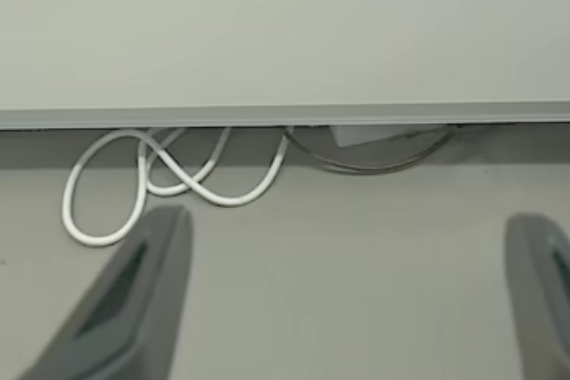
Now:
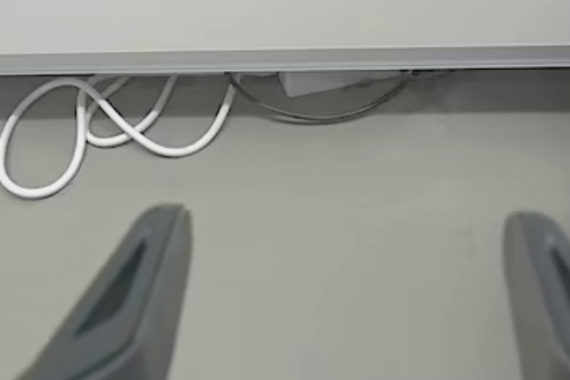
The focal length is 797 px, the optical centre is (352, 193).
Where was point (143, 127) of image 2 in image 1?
[200, 177]
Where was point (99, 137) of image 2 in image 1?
[159, 186]
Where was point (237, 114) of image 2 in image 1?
[290, 164]
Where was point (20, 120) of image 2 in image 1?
[83, 170]
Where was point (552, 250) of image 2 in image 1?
on the gripper
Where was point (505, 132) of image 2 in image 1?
[550, 183]
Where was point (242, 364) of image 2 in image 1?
out of view
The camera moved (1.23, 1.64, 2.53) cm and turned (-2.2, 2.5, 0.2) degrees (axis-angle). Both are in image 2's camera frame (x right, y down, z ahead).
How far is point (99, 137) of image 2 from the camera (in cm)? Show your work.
Match in image 1: (159, 186)
Lens distortion: small
Corrected for the turn = (159, 186) rotated by (2.2, -2.5, -0.2) degrees = (121, 156)
Parallax in x = 121 − 99 = 22 px
Pixels from centre = 121 − 352 = -231 px
Depth = (focal length × move right − pixels from centre × move ahead) ÷ parallax = (797 × 1.23 − (-231) × 2.53) ÷ 22 = (980.31 − (-584.43)) ÷ 22 = 1564.74 ÷ 22 = 71.1 cm
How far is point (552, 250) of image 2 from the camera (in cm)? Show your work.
Match in image 1: it moves with the camera, so can't triangulate
Estimated depth ≈ 9.7 cm
